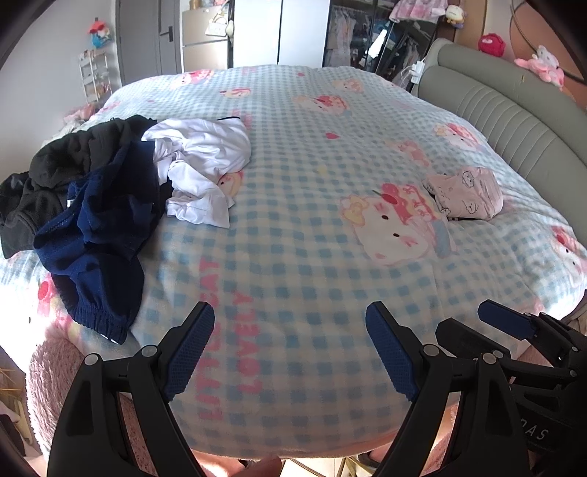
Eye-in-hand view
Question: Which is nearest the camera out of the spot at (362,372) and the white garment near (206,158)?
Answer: spot at (362,372)

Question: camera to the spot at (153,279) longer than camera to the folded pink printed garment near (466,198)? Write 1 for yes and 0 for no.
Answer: 0

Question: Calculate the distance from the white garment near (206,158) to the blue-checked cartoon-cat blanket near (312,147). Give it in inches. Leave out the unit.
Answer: 9.9

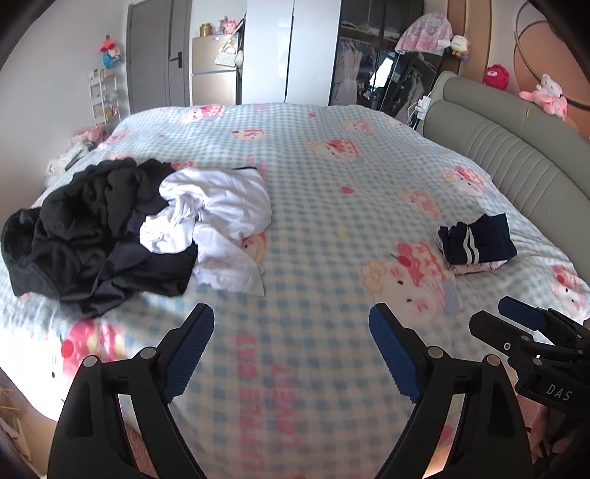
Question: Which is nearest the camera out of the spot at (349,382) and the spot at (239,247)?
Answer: spot at (349,382)

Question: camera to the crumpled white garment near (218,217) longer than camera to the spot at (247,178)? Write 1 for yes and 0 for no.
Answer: 0

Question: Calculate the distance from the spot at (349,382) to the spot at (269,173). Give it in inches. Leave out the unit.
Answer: 21.1

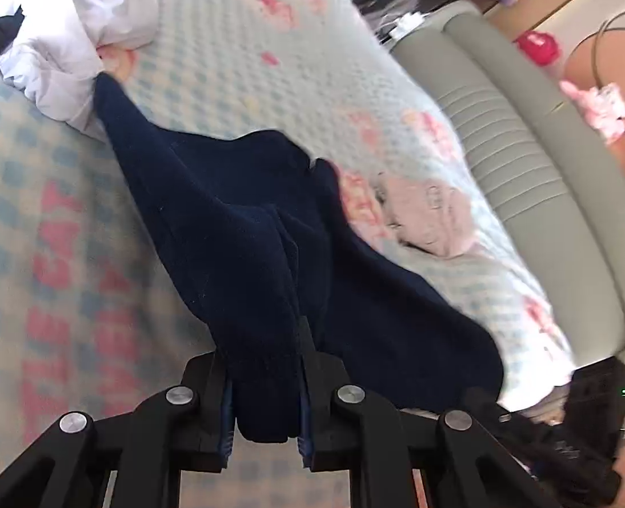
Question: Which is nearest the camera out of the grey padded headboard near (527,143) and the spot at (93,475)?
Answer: spot at (93,475)

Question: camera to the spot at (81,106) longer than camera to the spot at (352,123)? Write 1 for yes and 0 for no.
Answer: 0

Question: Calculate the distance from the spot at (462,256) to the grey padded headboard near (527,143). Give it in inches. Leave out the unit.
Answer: 25.3

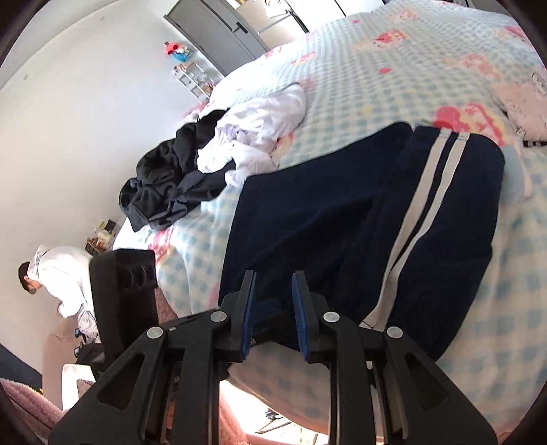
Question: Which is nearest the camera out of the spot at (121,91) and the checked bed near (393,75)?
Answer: checked bed near (393,75)

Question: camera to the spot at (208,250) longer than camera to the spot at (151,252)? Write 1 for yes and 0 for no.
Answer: 1

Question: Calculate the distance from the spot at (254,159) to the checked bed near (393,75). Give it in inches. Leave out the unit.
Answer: 13.3

